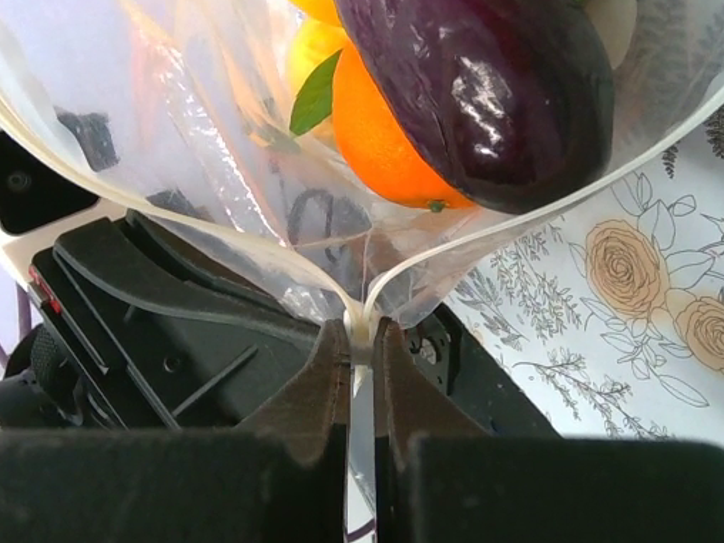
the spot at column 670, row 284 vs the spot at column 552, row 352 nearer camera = the spot at column 670, row 284
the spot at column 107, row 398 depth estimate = 20 centimeters
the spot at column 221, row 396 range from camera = 19 centimeters
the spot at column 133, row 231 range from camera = 22 centimeters
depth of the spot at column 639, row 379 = 22 centimeters
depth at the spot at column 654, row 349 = 21 centimeters
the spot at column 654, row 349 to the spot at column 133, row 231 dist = 20 centimeters
